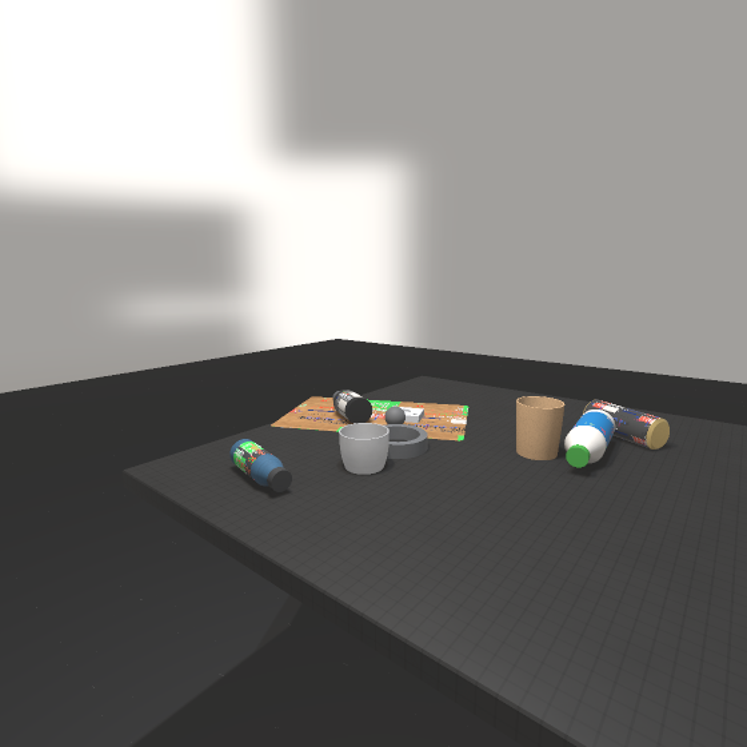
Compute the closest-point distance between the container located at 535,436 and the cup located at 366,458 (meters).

Approximately 0.209 m.

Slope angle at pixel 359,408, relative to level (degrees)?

Approximately 89 deg.

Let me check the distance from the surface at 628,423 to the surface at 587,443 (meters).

Approximately 0.155 m.

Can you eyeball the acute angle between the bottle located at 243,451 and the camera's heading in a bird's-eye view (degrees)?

Approximately 38 deg.

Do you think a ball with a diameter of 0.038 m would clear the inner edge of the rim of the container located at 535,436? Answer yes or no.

Yes.

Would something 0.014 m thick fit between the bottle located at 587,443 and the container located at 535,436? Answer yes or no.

No.

